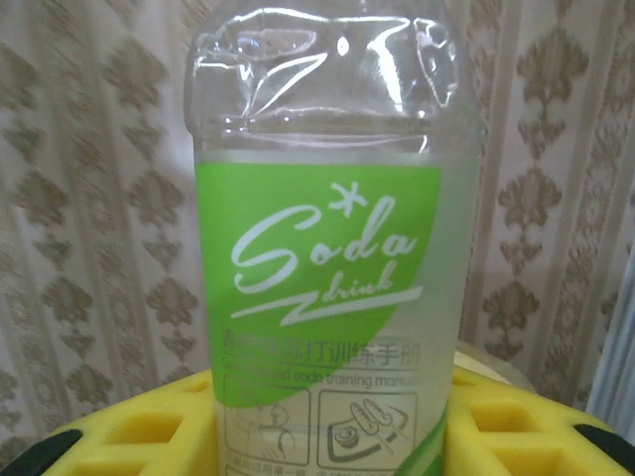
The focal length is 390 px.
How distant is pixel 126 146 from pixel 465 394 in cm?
44.9

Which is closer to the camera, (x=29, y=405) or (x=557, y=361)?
(x=557, y=361)

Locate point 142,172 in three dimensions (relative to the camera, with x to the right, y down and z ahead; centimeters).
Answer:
(-20.2, -7.4, 43.7)

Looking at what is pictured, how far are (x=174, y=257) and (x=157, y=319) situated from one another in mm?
96

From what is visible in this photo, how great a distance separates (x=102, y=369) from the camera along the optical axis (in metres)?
0.54

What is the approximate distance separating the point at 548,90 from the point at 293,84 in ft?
1.37

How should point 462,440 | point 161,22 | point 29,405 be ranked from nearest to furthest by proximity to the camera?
point 462,440 → point 161,22 → point 29,405

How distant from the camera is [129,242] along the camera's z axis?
0.47 m

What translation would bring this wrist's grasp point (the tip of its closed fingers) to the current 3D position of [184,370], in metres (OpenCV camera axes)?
(-0.188, 0.146, 0.435)

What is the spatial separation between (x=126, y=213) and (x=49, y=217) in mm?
98

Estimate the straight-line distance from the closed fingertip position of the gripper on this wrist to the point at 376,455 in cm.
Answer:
3.4

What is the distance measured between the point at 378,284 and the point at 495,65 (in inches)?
15.95

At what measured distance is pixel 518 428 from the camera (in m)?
0.07

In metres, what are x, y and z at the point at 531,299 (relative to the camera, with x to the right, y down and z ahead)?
(0.255, 0.075, 0.465)

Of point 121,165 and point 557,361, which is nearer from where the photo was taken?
point 121,165

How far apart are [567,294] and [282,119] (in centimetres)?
50.6

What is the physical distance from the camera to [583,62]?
0.38m

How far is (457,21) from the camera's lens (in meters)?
0.37

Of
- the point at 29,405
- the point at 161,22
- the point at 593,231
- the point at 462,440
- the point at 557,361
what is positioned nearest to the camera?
the point at 462,440

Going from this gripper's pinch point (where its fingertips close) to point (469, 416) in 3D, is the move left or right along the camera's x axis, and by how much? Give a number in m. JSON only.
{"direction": "right", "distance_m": 0.024}

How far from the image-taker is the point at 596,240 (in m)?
0.43

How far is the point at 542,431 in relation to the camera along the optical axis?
61 millimetres

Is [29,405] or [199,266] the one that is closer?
[199,266]

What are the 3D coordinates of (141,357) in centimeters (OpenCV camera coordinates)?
(-24.4, 16.4, 52.5)

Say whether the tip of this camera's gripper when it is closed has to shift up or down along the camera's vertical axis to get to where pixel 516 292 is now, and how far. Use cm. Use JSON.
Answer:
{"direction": "down", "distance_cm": 3.0}

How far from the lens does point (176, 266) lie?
0.47m

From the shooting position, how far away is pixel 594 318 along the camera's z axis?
0.47 m
